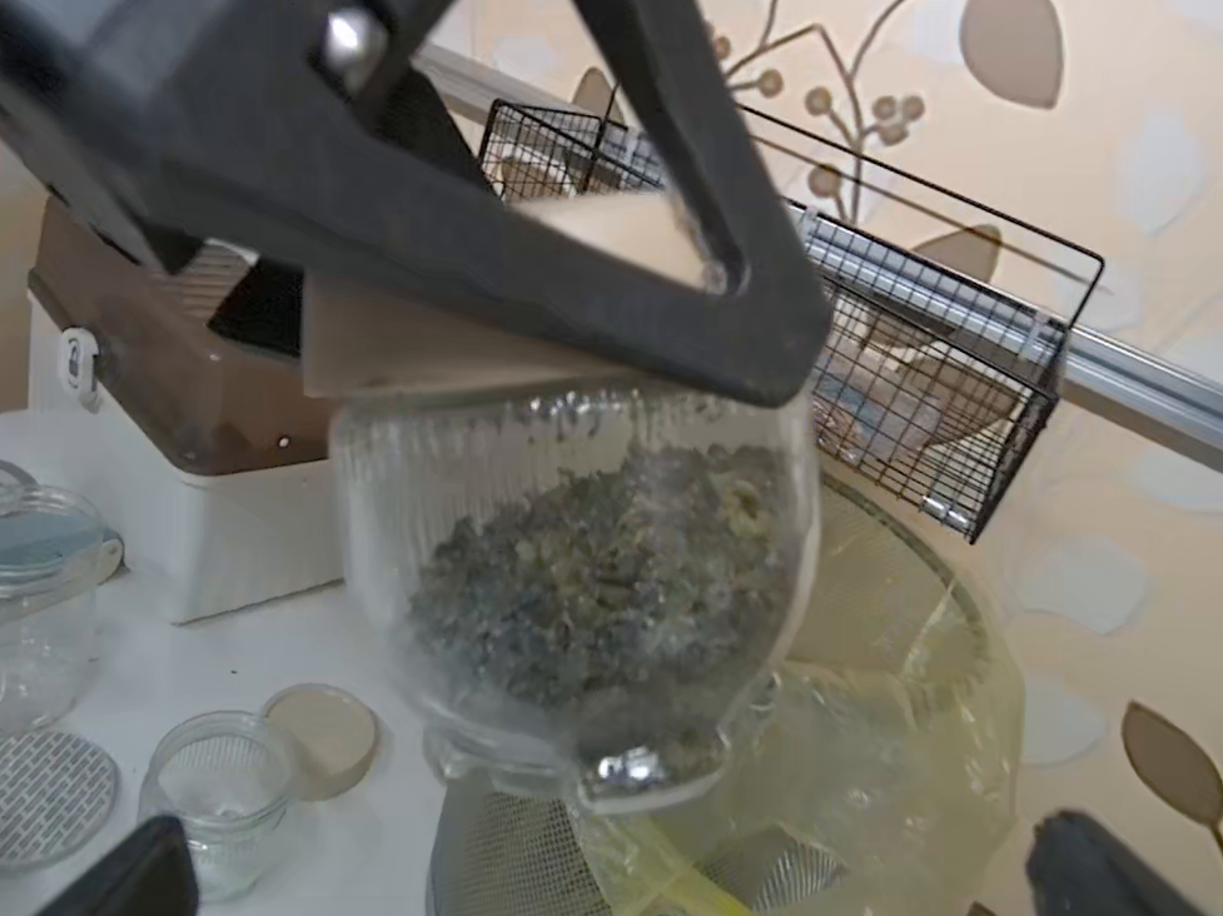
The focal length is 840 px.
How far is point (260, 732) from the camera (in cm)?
51.7
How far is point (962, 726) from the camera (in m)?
0.340
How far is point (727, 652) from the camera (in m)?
0.129
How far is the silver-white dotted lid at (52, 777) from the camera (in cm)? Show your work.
Actual size ≈ 8.2 cm
Edge pixels: (50, 862), (54, 729)
Size in pixels = √((54 - 50)² + (862 - 729)²) = 133 px
Depth = focal length × actual size / size in pixels = 840 × 8.2 / 133 = 51.8 cm
